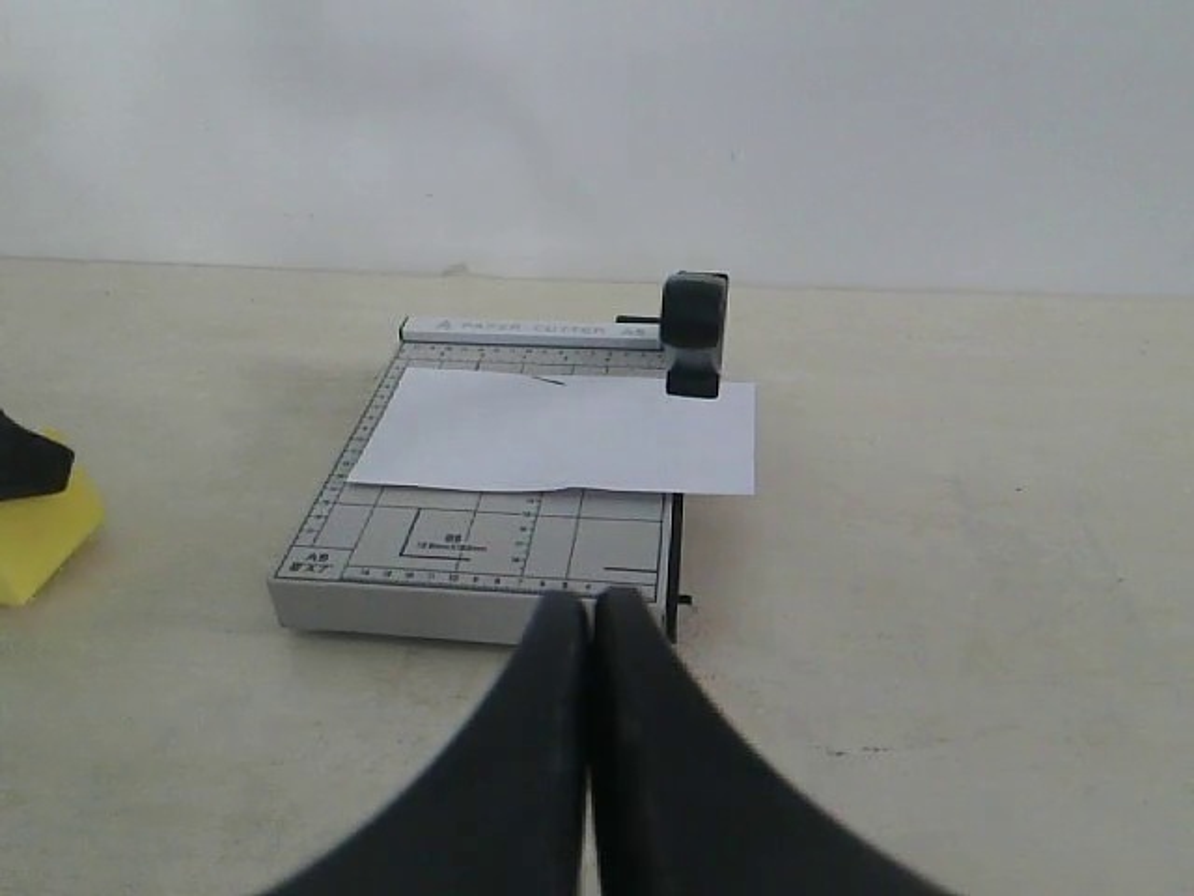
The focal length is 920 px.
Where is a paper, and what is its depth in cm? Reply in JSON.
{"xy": [471, 430], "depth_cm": 49.2}
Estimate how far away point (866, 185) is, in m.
0.63
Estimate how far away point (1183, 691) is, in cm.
38.7
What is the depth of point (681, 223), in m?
0.67
